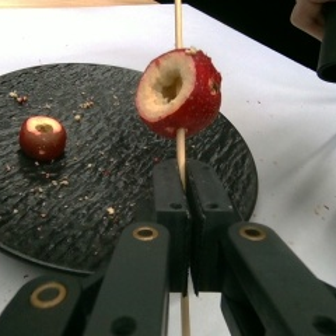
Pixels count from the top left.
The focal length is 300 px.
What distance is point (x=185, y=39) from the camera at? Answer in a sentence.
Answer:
That's 449 millimeters.
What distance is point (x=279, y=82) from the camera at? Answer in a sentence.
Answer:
I'd estimate 414 millimeters.
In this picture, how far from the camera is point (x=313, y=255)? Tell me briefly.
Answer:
About 205 millimeters from the camera.
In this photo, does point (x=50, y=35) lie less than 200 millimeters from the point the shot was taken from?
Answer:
nope
